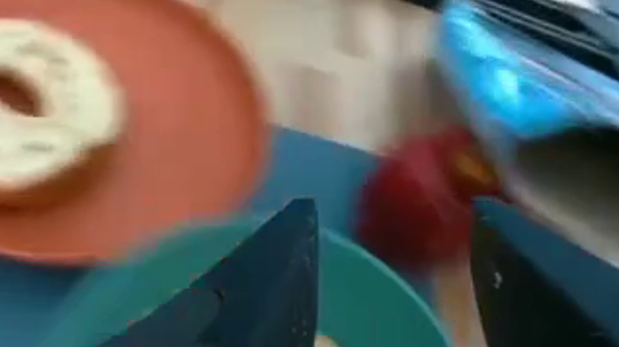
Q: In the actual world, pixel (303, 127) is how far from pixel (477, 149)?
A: About 12.6 centimetres
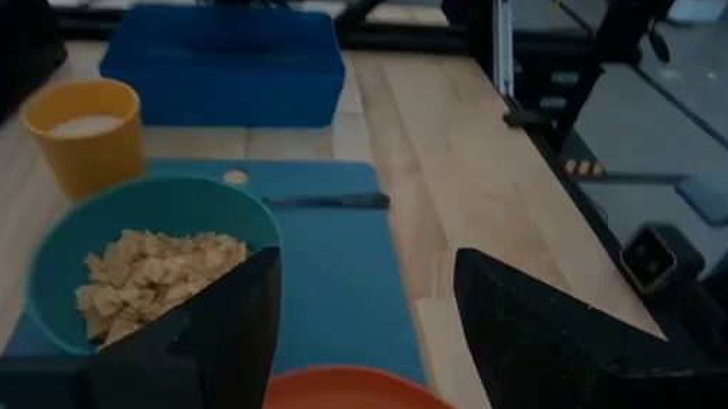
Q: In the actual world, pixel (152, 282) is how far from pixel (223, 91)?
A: About 25.0 centimetres
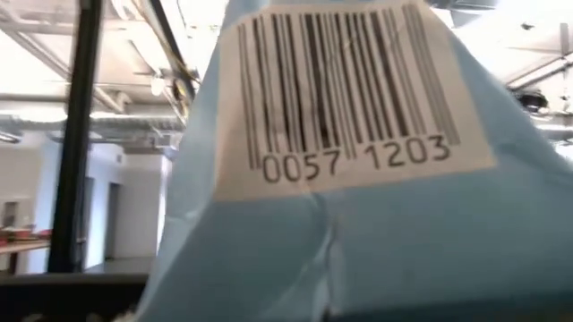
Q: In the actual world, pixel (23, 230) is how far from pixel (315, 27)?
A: About 352.2 centimetres
